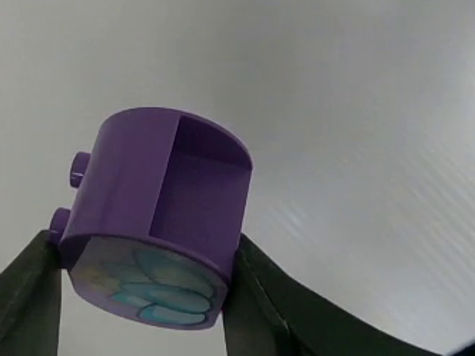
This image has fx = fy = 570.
Estimate the purple lego's real width, not how big it looks in the image. Round it.
Answer: 0.04 meters
please estimate depth for the purple lego
Round it.
Answer: 0.11 meters
